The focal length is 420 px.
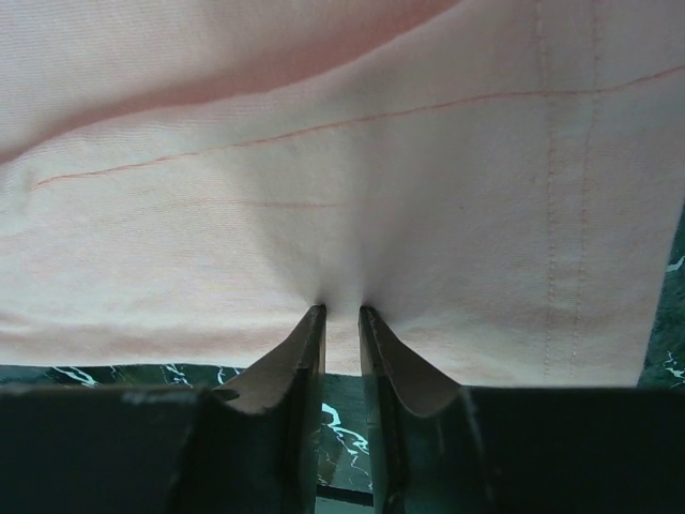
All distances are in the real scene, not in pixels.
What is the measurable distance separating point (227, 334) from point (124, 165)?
0.279ft

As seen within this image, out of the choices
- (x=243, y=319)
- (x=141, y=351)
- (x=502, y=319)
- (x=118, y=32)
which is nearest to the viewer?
(x=118, y=32)

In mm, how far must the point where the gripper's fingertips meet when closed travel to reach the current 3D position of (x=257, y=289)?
31

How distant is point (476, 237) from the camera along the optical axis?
113 millimetres

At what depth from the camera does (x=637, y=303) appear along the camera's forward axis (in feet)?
0.385

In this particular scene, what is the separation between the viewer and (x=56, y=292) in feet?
0.585

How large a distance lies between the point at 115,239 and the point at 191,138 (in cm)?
5.9

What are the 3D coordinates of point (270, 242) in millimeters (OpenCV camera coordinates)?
(-24, -6, 131)

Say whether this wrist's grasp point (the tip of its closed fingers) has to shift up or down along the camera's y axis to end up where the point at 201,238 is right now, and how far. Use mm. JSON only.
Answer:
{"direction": "up", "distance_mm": 27}

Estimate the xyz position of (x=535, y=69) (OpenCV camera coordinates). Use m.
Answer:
(0.036, -0.037, 0.080)

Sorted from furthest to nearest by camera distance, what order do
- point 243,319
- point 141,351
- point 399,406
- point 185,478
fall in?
point 141,351, point 243,319, point 399,406, point 185,478

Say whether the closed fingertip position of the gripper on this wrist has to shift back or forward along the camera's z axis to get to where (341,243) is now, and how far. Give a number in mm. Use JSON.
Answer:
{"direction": "back", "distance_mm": 24}

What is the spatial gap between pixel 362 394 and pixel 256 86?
15.3 cm

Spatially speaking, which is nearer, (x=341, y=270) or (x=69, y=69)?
(x=69, y=69)

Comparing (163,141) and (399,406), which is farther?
(163,141)

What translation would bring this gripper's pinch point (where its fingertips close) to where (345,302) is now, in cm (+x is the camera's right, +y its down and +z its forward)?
(0.1, -0.5, -0.3)

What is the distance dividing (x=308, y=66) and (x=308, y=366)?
0.065 meters

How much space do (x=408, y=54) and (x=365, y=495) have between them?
376 millimetres

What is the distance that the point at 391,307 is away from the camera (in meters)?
0.141

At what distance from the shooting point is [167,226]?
0.135 metres

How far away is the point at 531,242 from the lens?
0.361 feet

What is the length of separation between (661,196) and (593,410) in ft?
0.275

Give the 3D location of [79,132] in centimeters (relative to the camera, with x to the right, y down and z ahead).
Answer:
(-7.4, -3.6, 11.4)

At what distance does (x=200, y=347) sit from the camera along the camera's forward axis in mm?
193

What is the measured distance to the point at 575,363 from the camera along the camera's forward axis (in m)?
0.138

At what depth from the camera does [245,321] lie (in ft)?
0.553

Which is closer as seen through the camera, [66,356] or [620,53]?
[620,53]
